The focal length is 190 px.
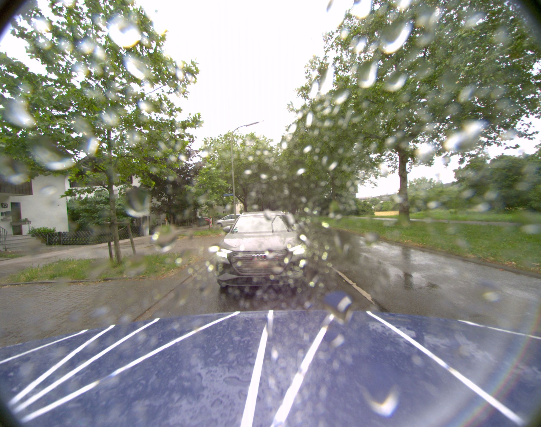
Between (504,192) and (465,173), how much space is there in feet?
22.0

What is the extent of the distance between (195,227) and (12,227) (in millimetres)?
16097

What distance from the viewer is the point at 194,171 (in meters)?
21.0

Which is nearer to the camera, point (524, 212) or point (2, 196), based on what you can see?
point (2, 196)

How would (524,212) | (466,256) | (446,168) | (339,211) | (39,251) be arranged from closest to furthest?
(466,256)
(446,168)
(39,251)
(524,212)
(339,211)

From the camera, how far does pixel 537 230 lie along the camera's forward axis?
793 cm

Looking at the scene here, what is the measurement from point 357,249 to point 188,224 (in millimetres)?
23700

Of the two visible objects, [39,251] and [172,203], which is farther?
[172,203]

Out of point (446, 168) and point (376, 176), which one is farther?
point (376, 176)

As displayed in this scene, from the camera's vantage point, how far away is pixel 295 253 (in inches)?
139

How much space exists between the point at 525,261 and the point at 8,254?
20807 millimetres

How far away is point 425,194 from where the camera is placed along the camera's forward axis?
4524 cm

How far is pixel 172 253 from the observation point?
8610 mm

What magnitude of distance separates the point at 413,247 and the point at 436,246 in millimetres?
684

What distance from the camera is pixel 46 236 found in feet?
40.5

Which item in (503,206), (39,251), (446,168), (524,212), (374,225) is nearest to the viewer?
(446,168)

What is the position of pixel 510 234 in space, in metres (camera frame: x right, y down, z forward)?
(9.35, 0.74, 7.45)

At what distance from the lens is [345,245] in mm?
9144

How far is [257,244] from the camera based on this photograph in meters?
3.88

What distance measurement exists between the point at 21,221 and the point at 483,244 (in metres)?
23.9

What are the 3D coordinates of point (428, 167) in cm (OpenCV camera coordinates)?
(1464, -451, 1767)

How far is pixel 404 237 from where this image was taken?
30.8 feet

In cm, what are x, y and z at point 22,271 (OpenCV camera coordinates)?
(-856, 192, 652)
